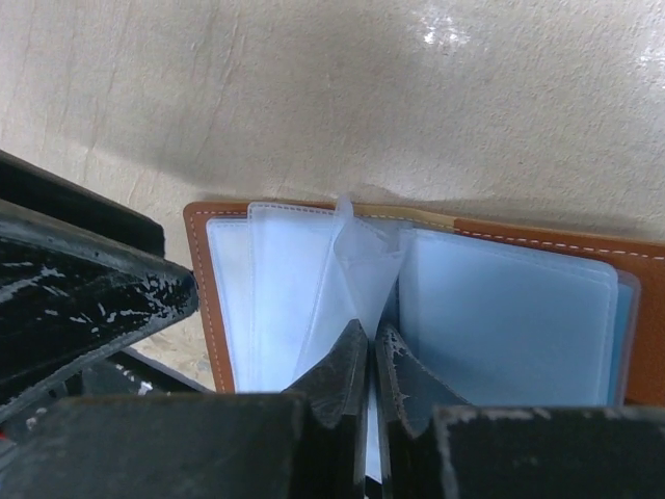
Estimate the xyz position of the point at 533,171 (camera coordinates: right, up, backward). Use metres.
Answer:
(0.054, 0.021, -0.116)

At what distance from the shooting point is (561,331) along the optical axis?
0.104 m

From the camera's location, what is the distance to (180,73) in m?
0.158

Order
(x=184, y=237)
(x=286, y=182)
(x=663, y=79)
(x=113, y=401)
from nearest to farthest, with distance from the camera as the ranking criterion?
1. (x=113, y=401)
2. (x=663, y=79)
3. (x=286, y=182)
4. (x=184, y=237)

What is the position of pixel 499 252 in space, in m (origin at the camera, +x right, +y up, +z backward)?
(0.042, -0.001, -0.110)

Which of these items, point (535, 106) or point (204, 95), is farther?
point (204, 95)

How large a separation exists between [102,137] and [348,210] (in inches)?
4.23

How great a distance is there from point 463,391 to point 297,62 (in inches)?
4.24

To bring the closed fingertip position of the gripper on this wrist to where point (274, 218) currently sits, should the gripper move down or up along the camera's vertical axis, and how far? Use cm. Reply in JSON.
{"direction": "up", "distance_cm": 3.8}

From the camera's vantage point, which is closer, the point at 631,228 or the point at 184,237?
the point at 631,228

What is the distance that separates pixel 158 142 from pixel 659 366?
0.561ft

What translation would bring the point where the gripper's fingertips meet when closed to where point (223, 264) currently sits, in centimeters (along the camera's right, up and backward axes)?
(-5.1, 2.3, -1.6)

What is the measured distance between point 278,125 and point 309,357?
0.078 m

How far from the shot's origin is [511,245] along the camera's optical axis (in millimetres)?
110

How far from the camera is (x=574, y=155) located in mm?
111

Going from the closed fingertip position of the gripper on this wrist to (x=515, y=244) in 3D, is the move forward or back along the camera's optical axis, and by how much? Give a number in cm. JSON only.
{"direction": "back", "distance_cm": 3.7}

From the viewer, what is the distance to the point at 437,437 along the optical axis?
1.22 inches

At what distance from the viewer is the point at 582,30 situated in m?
0.102

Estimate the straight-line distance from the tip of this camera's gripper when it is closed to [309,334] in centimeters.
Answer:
2.3

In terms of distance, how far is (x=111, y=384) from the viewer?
22.8 cm

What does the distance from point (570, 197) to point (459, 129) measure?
1.38 inches

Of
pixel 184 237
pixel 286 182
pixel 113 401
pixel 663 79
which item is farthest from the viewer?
pixel 184 237

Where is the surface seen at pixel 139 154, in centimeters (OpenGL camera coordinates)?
(-7.2, 3.6, -17.7)

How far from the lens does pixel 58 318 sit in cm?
10.1

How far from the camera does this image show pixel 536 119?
112 millimetres

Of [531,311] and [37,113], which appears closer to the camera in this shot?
[531,311]
